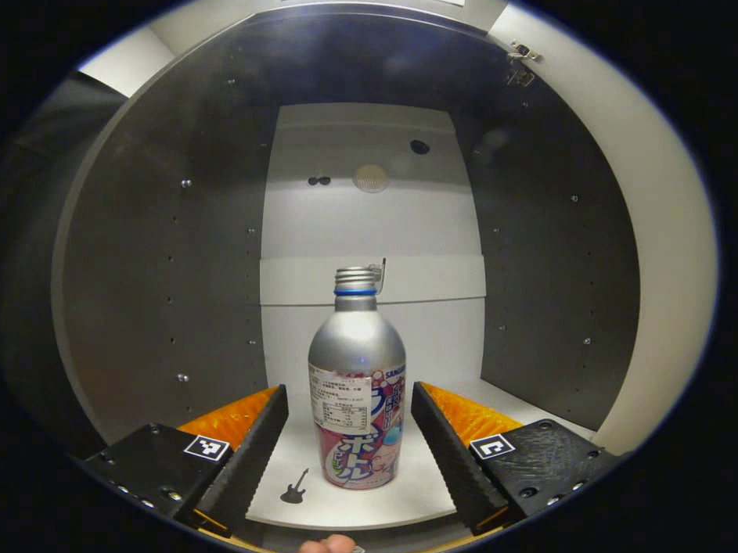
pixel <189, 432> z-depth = 71 millimeters
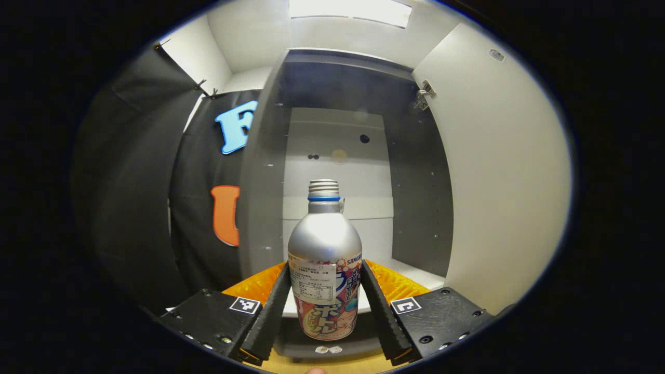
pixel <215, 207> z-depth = 568 millimeters
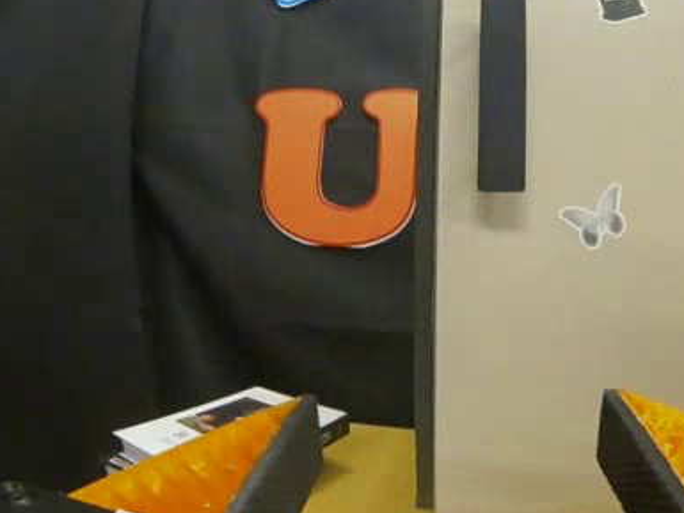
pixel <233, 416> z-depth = 692 millimeters
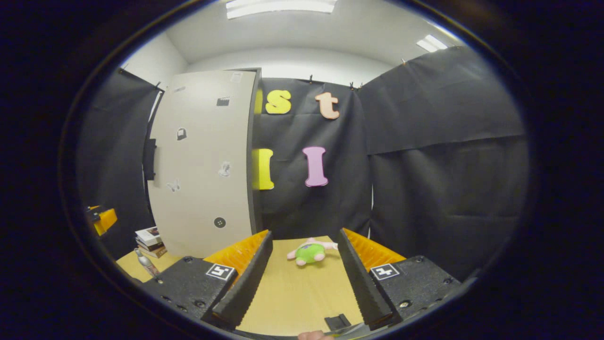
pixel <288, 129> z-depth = 1267 millimeters
